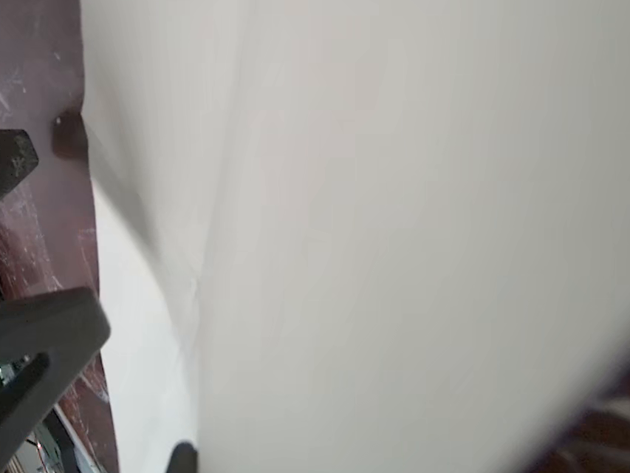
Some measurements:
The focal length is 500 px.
direct distance the spot at x=119, y=433–the spot at x=32, y=420 (millimeters) ... 150
the spot at x=153, y=193 distance from lens (millimeters) ... 132
the spot at x=80, y=363 compared to the spot at x=487, y=188, nearer ... spot at x=487, y=188
Euclidean distance the spot at x=487, y=188 to the spot at x=80, y=363 (millimeters) ... 96
camera-to-spot at x=119, y=433 distance (millimeters) ... 247
